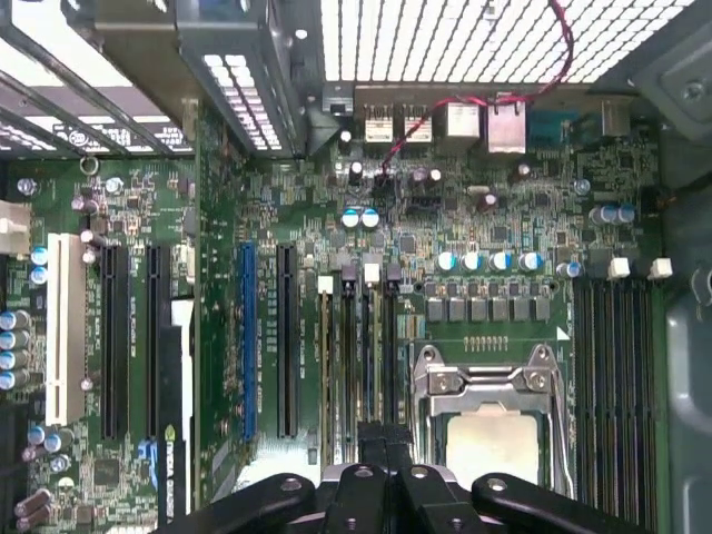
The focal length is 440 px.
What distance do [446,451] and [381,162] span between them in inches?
5.55

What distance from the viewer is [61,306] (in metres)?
0.196

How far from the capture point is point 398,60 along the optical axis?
16.3 centimetres

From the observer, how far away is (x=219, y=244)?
6.36 inches

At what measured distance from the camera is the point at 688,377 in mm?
211

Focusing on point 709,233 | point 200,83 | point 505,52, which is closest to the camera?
point 200,83

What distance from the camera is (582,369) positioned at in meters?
0.210

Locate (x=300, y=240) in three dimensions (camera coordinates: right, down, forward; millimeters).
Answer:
(-26, -16, 214)

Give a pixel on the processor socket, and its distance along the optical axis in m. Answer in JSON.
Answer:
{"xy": [490, 417], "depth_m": 0.206}

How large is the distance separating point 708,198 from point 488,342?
0.114m

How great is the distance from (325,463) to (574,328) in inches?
5.40

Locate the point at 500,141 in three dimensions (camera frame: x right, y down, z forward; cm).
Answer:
(6.2, -5.6, 18.8)

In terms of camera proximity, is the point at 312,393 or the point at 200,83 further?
the point at 312,393

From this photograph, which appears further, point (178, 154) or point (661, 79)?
point (178, 154)

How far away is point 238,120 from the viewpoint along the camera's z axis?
0.542 feet

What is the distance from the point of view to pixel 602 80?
17.9cm

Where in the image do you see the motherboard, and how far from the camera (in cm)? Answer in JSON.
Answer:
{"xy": [466, 213], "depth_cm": 21.6}

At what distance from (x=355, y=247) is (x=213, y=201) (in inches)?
3.12

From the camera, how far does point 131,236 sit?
212 millimetres
